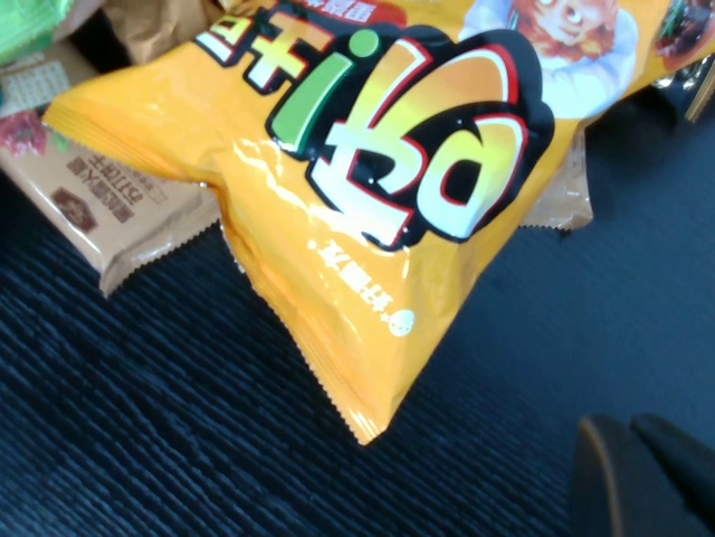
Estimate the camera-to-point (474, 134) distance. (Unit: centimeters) 21.7 centimetres
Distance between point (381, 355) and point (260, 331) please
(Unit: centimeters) 6.3 centimetres
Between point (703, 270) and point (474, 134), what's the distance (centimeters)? 16.1 centimetres
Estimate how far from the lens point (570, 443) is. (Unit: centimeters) 28.6 centimetres
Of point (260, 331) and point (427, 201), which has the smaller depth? point (427, 201)
